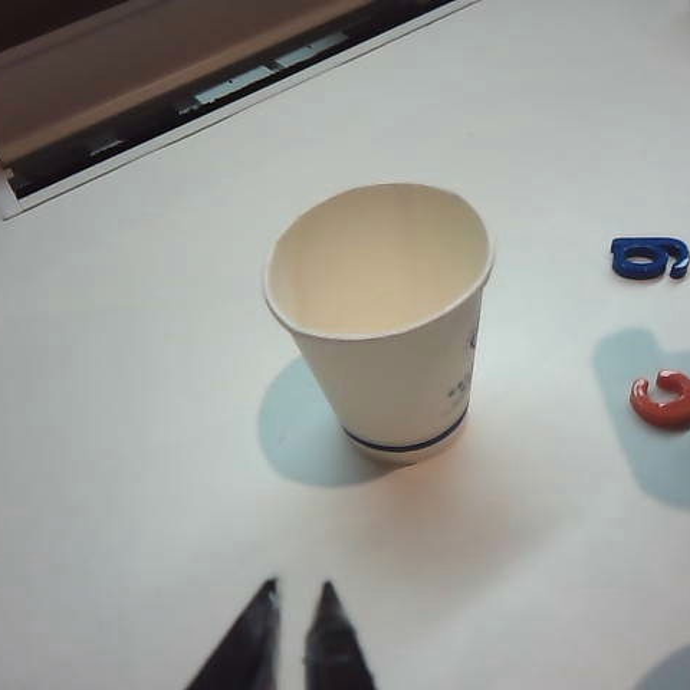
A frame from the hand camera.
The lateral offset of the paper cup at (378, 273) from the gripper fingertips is 1.5 cm to the right.
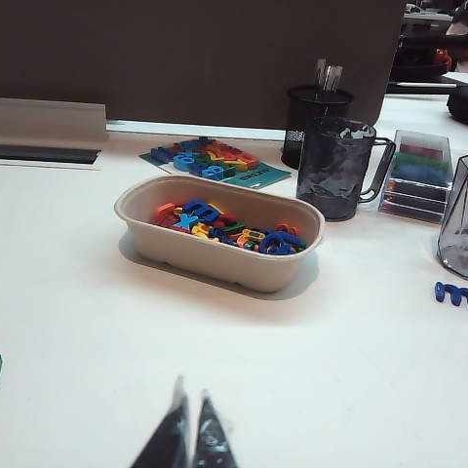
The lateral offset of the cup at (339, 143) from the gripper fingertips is 11.0 cm to the right.
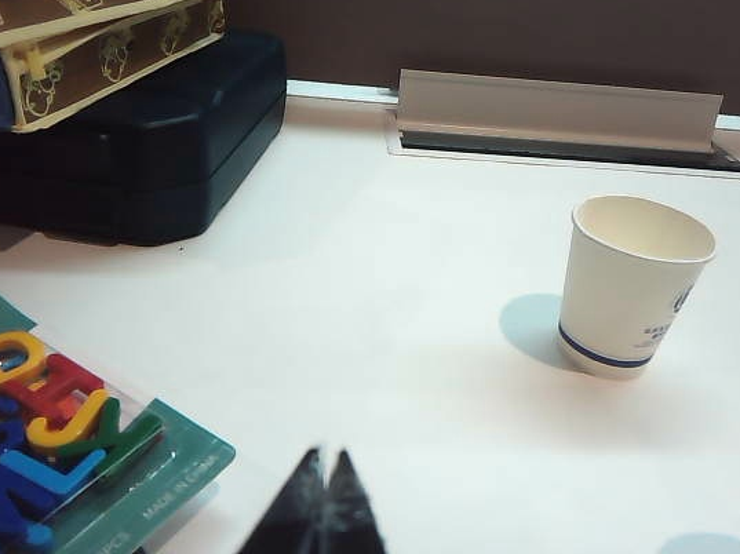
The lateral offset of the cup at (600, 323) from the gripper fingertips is 12.1 cm to the right.
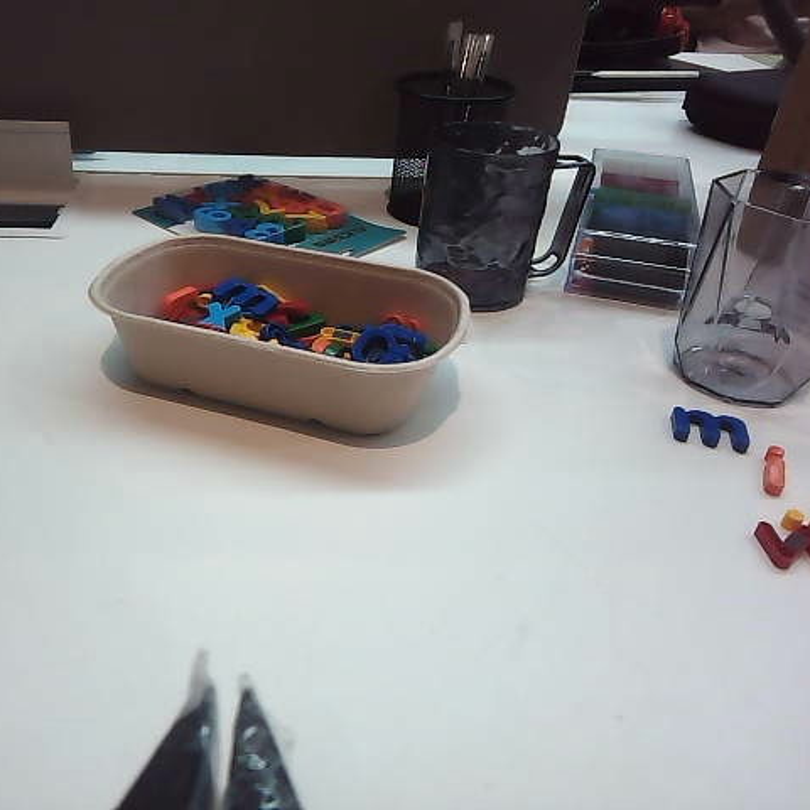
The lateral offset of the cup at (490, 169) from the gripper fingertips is 11.2 cm to the right.
